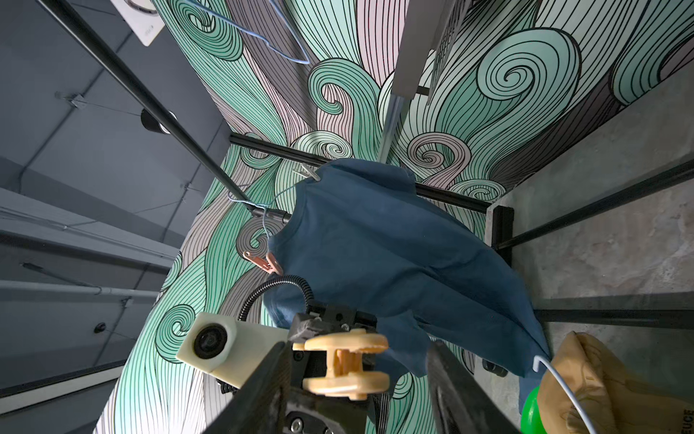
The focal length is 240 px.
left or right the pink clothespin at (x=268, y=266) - left
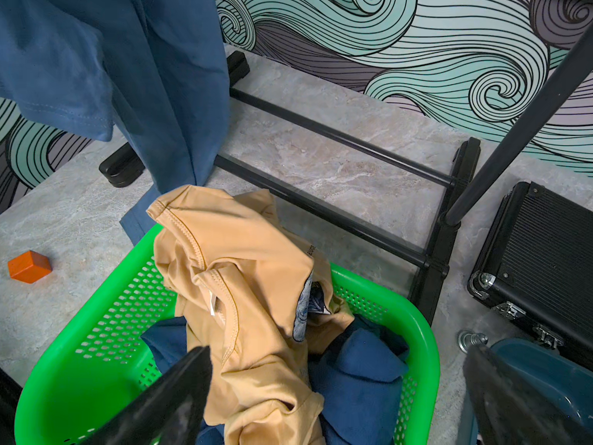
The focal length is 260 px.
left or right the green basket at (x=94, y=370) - left
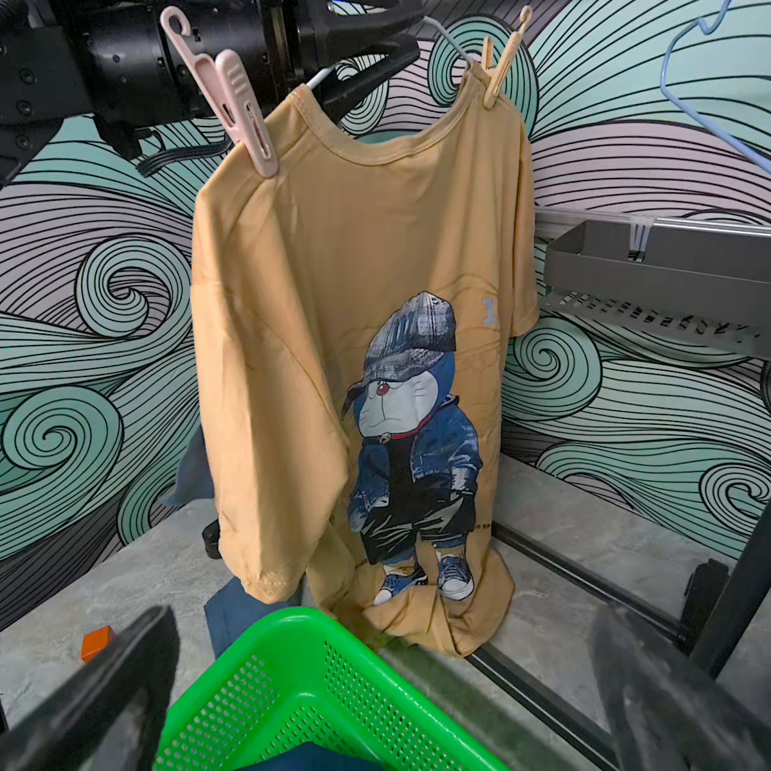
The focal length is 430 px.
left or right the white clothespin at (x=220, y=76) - left
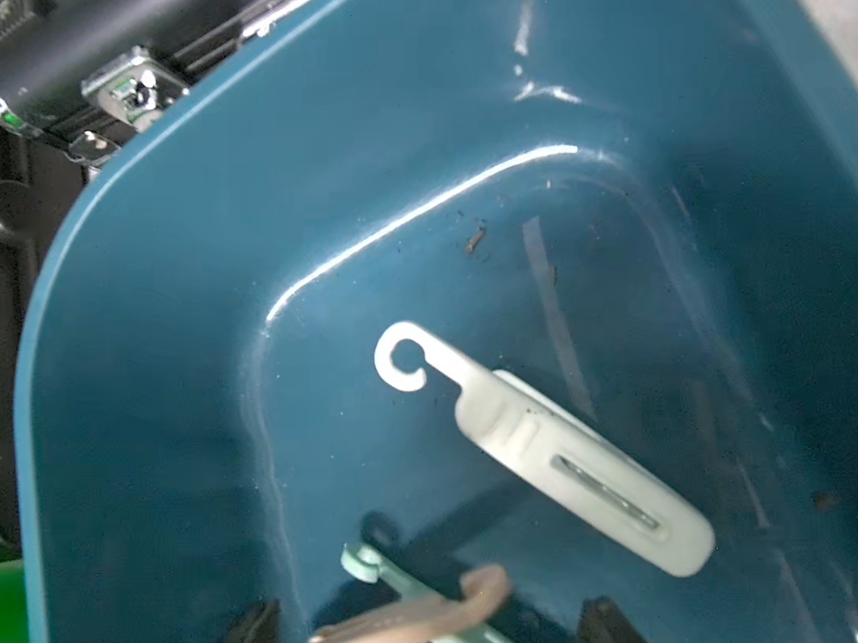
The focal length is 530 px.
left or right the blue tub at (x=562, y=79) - right
